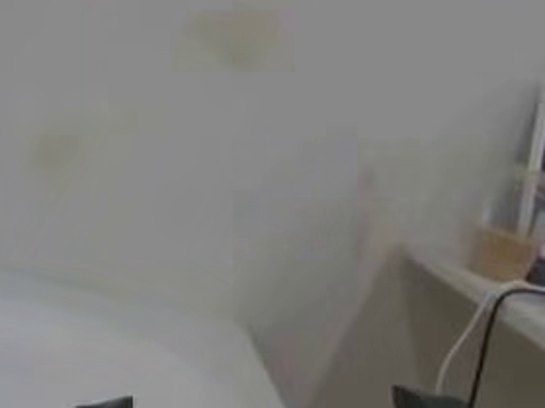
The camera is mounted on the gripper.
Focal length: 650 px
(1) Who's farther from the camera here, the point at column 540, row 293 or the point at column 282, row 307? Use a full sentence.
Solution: Between the point at column 540, row 293 and the point at column 282, row 307, the one lying at greater depth is the point at column 282, row 307.
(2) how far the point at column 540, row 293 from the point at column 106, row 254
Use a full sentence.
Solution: Measured point to point, the point at column 540, row 293 and the point at column 106, row 254 are 470 millimetres apart.
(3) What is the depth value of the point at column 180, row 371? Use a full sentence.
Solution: The point at column 180, row 371 appears at a camera distance of 572 millimetres.
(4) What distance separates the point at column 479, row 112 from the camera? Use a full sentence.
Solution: The image puts the point at column 479, row 112 at a depth of 816 millimetres.
